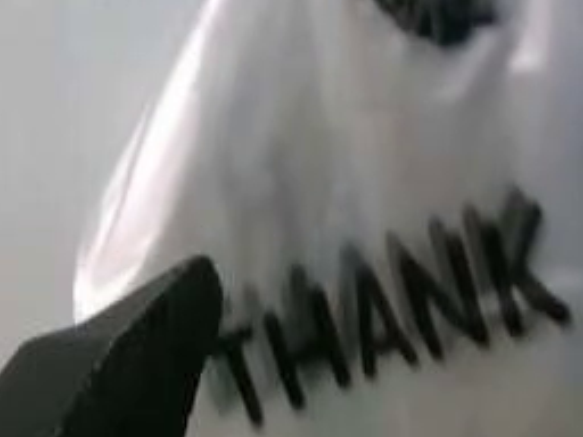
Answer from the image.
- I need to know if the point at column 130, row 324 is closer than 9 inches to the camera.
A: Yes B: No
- A
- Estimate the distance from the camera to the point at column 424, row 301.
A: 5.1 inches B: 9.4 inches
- B
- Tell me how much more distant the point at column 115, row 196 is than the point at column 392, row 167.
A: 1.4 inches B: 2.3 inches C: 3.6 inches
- B
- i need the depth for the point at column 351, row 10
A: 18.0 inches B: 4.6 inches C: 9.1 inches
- C
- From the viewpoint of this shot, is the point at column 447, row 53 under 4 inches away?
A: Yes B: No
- B
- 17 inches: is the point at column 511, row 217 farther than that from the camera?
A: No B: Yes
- A
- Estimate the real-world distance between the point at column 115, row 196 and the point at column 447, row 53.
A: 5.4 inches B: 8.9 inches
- A
